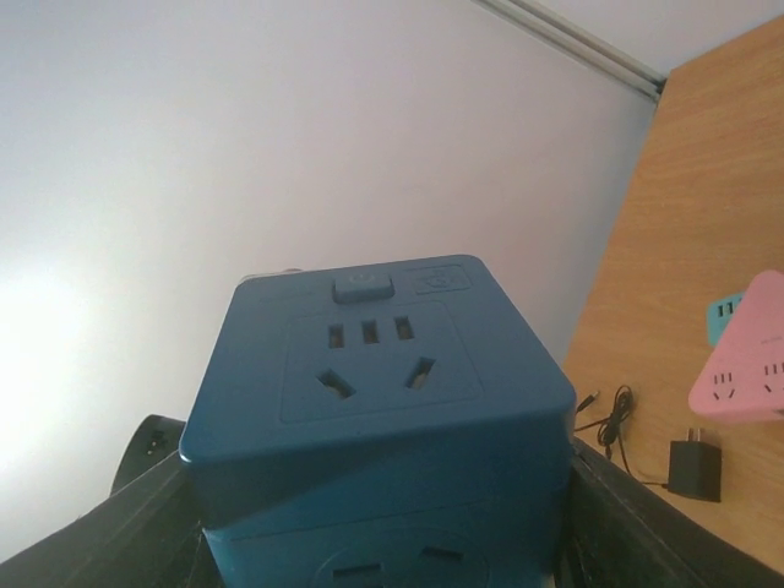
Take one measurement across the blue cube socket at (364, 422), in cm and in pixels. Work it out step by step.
Actual size ≈ 5.6 cm
Endpoints: (188, 422), (572, 422)
Apparent size = 572 − 188 = 384 px
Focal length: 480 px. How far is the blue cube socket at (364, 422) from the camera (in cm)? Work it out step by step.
Distance = focal length × actual size / apparent size = 480 × 5.6 / 384 = 7.0 cm
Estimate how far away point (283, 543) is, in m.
0.070
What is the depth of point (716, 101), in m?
0.609
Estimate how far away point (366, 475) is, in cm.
6.7
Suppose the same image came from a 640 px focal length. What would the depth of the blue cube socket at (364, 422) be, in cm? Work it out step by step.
Distance = focal length × actual size / apparent size = 640 × 5.6 / 384 = 9.3 cm
